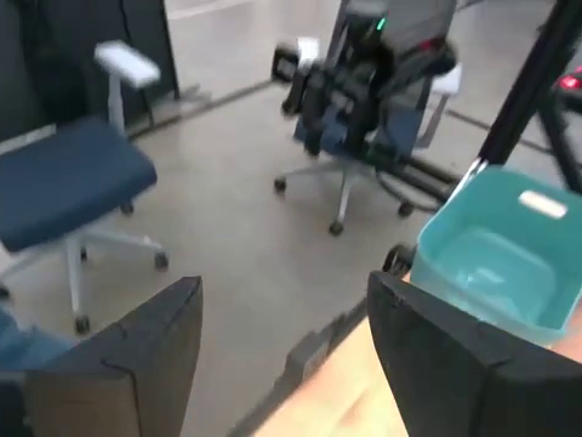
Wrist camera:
The depth of pixel column 106, row 52 is 118.3 centimeters.
The depth of pixel column 130, row 168 is 117.7 centimeters.
The depth of pixel column 84, row 97 is 143.0 centimeters.
The depth of pixel column 90, row 221 is 109.0 centimeters.
The depth of pixel column 381, row 49 is 66.7 centimeters.
The depth of pixel column 353, row 231 is 187.9 centimeters.
The distance of pixel column 84, row 97 from pixel column 106, row 52 is about 33.0 centimeters.
Seen from the camera, pixel column 104, row 121 lies at a depth of 135.0 centimeters.
